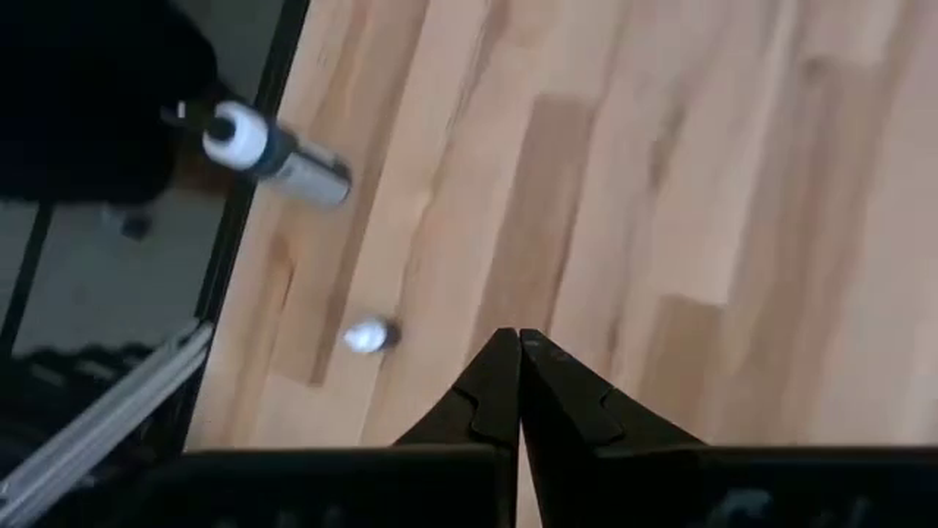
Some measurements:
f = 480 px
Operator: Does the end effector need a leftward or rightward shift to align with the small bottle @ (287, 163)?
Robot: left
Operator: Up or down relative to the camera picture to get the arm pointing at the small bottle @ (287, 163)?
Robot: up
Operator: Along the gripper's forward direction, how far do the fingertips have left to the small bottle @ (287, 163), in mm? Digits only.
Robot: 169
